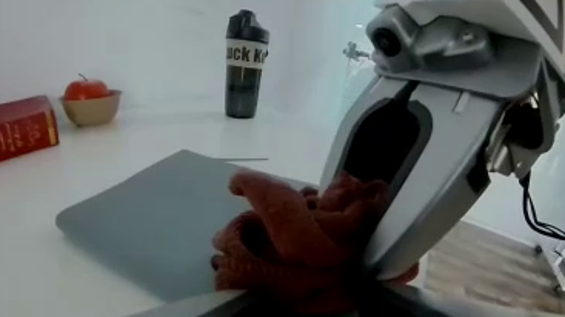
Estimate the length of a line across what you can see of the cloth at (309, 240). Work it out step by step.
Actual size: about 6.8 cm
Edge pixels: (230, 220), (361, 254)
Size in pixels = sqrt((361 - 230)^2 + (254 - 220)^2) = 135 px
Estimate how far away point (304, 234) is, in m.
0.092
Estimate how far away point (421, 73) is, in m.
0.123
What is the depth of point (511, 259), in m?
1.578
